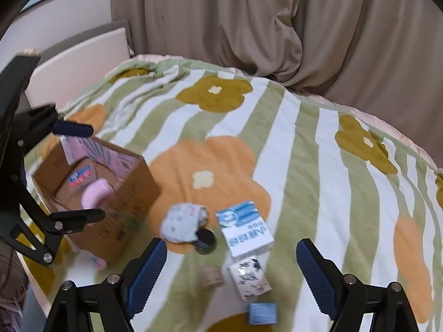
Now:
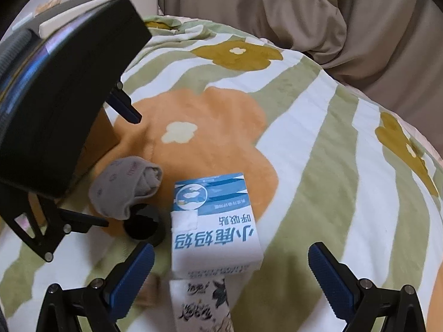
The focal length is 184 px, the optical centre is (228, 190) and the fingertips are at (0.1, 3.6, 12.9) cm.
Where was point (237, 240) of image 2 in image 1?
[259, 234]
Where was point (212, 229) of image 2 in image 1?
[245, 232]
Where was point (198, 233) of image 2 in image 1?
[239, 235]
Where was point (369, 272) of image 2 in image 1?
[336, 240]
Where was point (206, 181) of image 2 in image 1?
[233, 208]
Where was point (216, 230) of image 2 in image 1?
[248, 232]
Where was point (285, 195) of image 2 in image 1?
[277, 206]
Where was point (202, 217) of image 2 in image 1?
[239, 227]
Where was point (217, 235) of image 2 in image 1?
[249, 234]
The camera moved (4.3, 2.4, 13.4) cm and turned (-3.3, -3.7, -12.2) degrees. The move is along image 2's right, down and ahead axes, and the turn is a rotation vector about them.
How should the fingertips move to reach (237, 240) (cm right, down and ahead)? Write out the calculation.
Match in image 1: (259, 234)
Lens distortion: small
Corrected for the turn = (259, 234) rotated by (3.3, 3.7, 12.2) degrees = (262, 230)
Parallax in x = 262 - 237 = 25 px
Pixels from centre = 262 - 228 = 34 px
Depth = (focal length * move right - pixels from centre * move ahead) / parallax = (184 * 4.3 - 34 * 13.4) / 25 = (791.2 - 455.6) / 25 = 335.6 / 25 = 13.4 cm
Right of the camera = (x - centre x) * depth / focal length = (237 - 228) * 13.4 / 184 = 0.7 cm
Down from the camera = (y - centre y) * depth / focal length = (240 - 190) * 13.4 / 184 = 3.6 cm
From the fingertips = (right, down, depth) - fingertips = (0.7, 3.6, 13.4) - (0.1, 3.6, 12.9) = (0.6, 0.0, 0.5) cm
Is that point where the fingertips would close? yes
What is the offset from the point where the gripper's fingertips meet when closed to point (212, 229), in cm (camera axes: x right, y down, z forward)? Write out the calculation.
Match in image 1: (245, 232)
Lens distortion: small
Corrected for the turn = (245, 232) rotated by (3.3, 3.7, 12.2) degrees = (249, 225)
Parallax in x = 249 - 212 = 37 px
Pixels from centre = 249 - 228 = 21 px
Depth = (focal length * move right - pixels from centre * move ahead) / parallax = (184 * 4.3 - 21 * 13.4) / 37 = (791.2 - 281.4) / 37 = 509.8 / 37 = 13.8 cm
Right of the camera = (x - centre x) * depth / focal length = (212 - 228) * 13.8 / 184 = -1.2 cm
Down from the camera = (y - centre y) * depth / focal length = (229 - 190) * 13.8 / 184 = 2.9 cm
From the fingertips = (right, down, depth) - fingertips = (-1.2, 2.9, 13.8) - (0.1, 3.6, 12.9) = (-1.3, -0.7, 0.9) cm
Is that point where the fingertips would close? maybe
